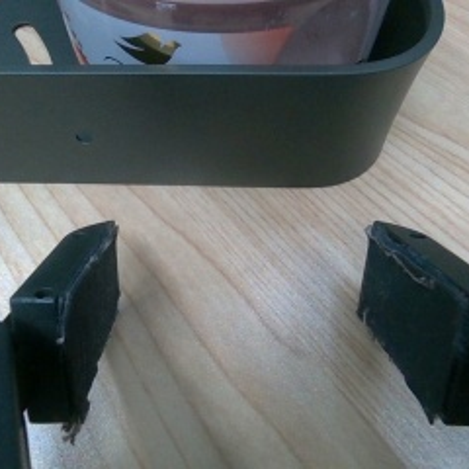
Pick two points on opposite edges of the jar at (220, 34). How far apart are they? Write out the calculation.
Real size ≈ 7.7 cm
Opposite edges: (71, 34), (378, 34)
Size in the image = 378 - 71 = 307 px
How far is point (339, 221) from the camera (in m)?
0.119
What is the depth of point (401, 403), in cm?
9.5
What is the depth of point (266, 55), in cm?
9.3
